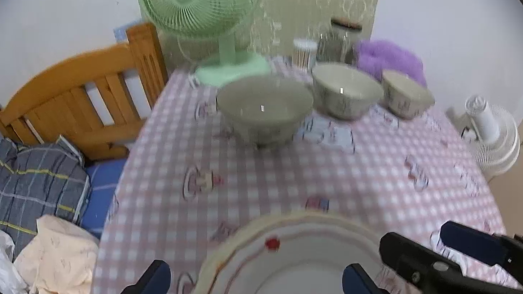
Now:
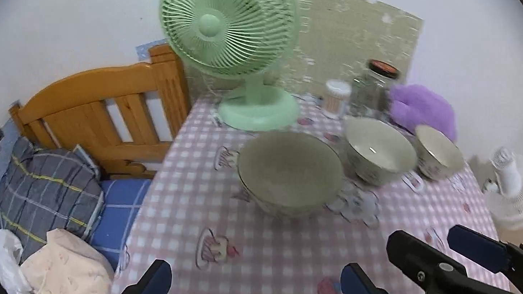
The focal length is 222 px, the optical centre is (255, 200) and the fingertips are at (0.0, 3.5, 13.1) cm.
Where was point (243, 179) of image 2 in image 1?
[224, 111]
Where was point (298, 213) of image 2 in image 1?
[278, 134]
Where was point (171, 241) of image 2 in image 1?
[157, 182]
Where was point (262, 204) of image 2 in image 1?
[243, 131]
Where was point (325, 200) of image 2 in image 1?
[302, 126]
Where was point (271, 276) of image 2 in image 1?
[258, 198]
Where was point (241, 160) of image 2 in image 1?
[219, 100]
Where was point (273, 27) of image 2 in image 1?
out of view
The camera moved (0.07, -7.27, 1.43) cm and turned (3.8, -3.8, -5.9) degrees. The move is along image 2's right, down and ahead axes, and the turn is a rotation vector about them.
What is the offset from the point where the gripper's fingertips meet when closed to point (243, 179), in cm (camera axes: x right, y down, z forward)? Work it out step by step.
Same point in image 1: (224, 111)
Lens distortion: too large to triangulate
Estimated depth ~ 24.5 cm
Right of the camera = (x - centre x) * depth / focal length = (243 - 255) * 24.5 / 222 = -1.3 cm
Down from the camera = (y - centre y) * depth / focal length = (179 - 200) * 24.5 / 222 = -2.3 cm
From the fingertips = (right, down, depth) - fingertips = (-1.3, -2.3, 24.5) - (0.0, 3.5, 13.1) = (-1.3, -5.8, 11.4) cm
Between the fingers? no
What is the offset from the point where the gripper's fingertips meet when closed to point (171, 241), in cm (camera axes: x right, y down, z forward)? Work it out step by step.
Same point in image 1: (157, 182)
Lens distortion: too large to triangulate
Estimated depth ~ 27.4 cm
Right of the camera ~ -11.0 cm
Down from the camera ~ 5.4 cm
From the fingertips = (right, down, depth) - fingertips = (-11.0, 5.4, 27.4) - (0.0, 3.5, 13.1) = (-11.0, 1.9, 14.3) cm
Between the fingers? no
